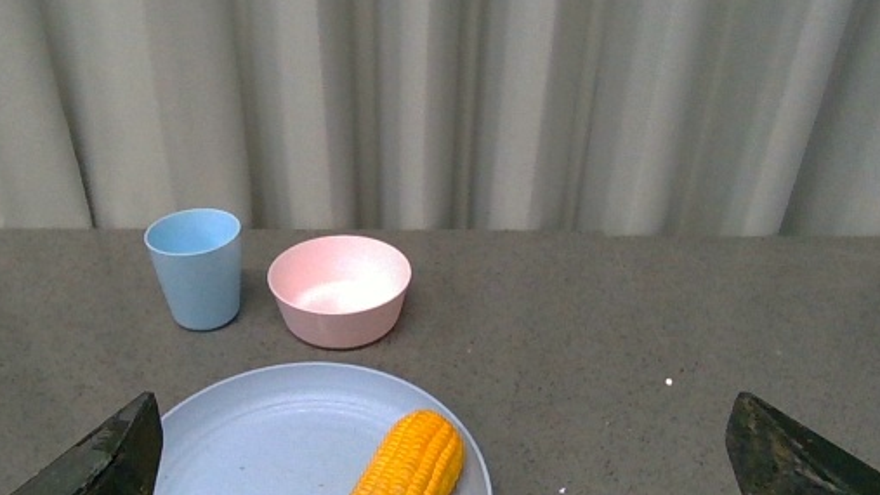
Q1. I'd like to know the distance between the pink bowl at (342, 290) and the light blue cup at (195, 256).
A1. Around 5.7 inches, point to point.

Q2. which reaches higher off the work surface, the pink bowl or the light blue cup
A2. The light blue cup is taller.

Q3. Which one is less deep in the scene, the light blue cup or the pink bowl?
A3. Closer: the light blue cup

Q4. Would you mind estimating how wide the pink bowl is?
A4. About 4.4 inches, judging by the image.

